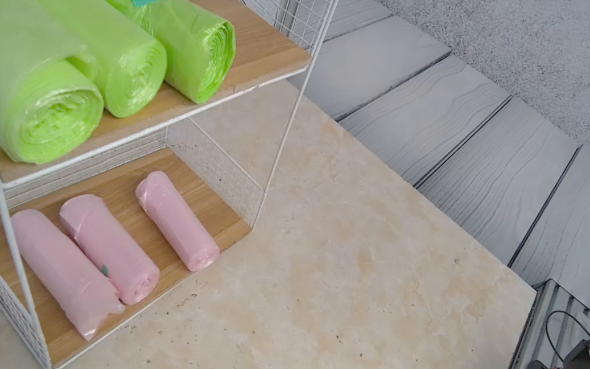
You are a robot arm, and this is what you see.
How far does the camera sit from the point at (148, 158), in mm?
555 mm
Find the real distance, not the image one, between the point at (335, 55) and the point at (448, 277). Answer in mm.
462 mm
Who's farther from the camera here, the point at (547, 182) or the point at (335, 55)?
the point at (335, 55)
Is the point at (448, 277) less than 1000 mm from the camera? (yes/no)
yes
